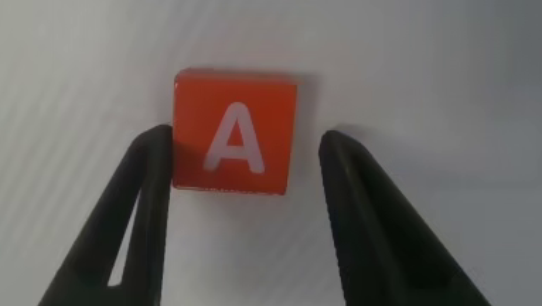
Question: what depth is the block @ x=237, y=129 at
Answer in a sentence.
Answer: The block @ x=237, y=129 sits 4.5in from the camera.

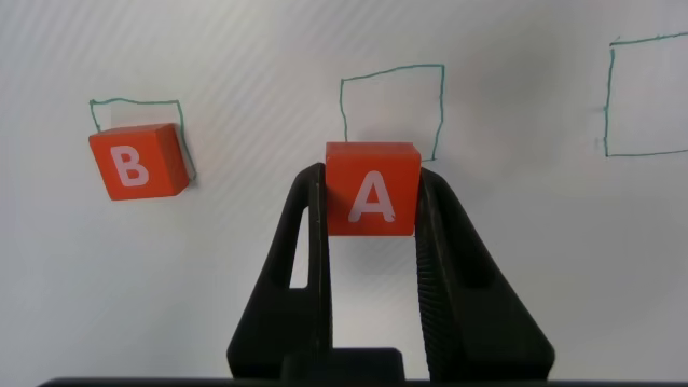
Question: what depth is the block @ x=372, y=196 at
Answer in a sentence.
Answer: The block @ x=372, y=196 sits 4.3in from the camera.

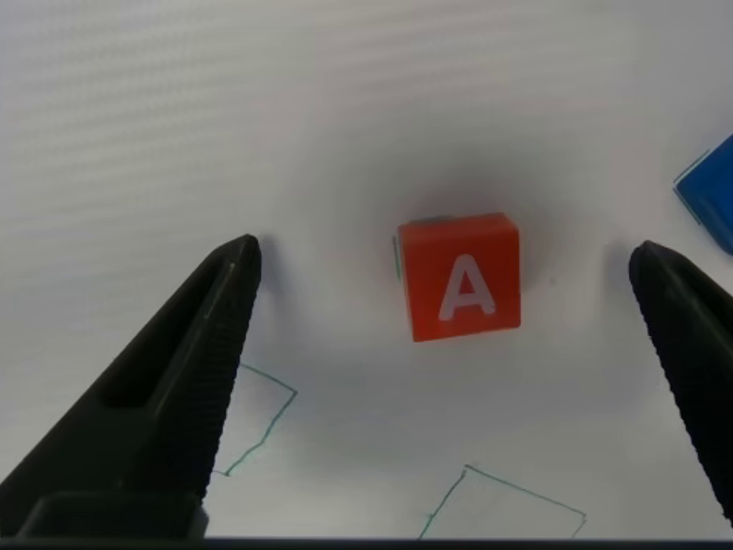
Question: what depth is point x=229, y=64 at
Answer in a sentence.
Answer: Point x=229, y=64 sits 4.7in from the camera.

